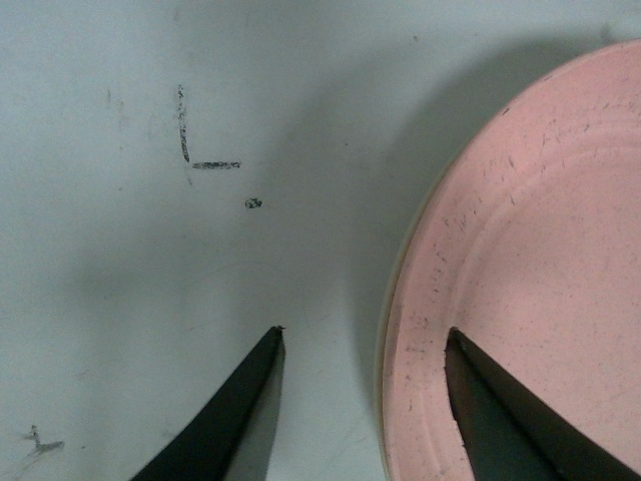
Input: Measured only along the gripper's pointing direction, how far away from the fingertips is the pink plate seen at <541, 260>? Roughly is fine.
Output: The forward offset of the pink plate seen at <541, 260> from the gripper's fingertips along the gripper's axis is 6 cm.
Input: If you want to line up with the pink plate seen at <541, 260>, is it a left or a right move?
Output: From the hand's current position, the pink plate seen at <541, 260> is to the right.
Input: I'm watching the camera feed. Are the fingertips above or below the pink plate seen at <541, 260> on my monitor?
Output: The fingertips appear below the pink plate seen at <541, 260> in the frame.
